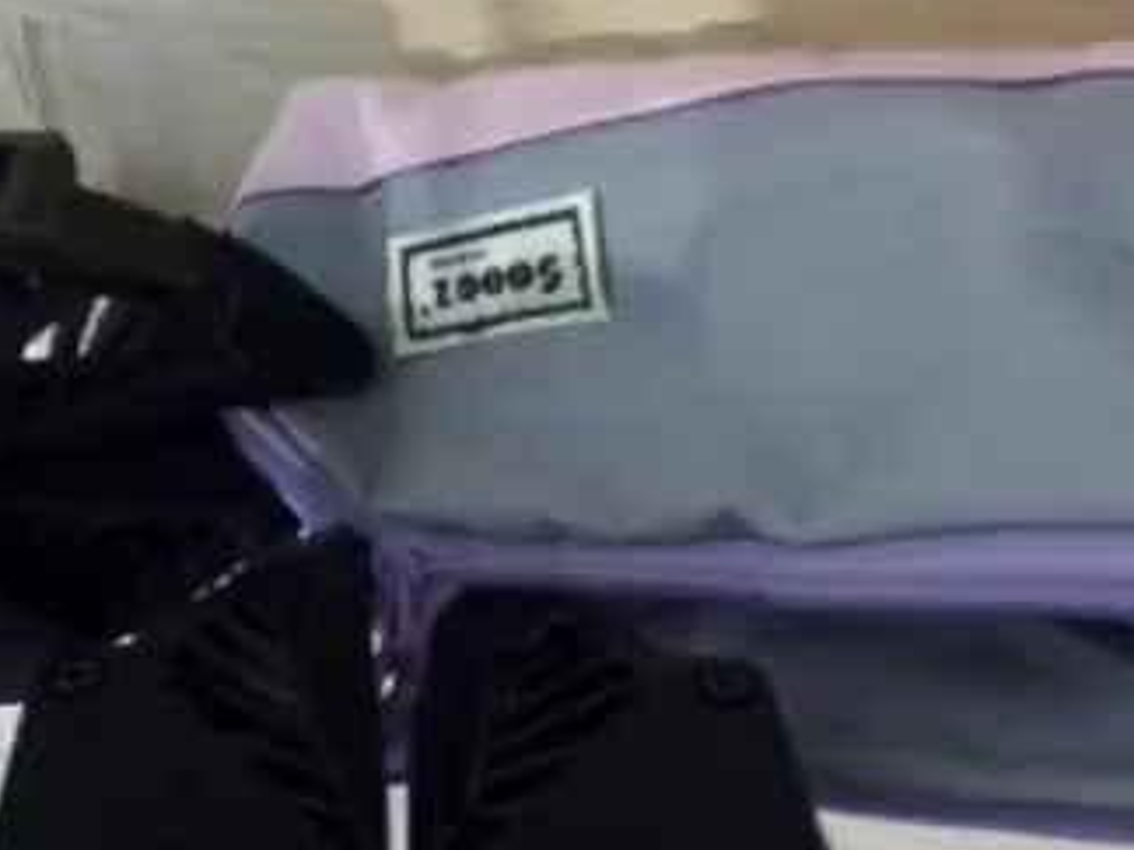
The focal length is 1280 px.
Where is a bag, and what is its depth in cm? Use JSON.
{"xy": [946, 369], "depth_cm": 17.1}
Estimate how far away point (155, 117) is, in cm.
28.0
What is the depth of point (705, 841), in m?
0.120
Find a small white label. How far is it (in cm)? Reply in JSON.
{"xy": [495, 274], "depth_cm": 20.9}
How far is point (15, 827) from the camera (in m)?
0.124
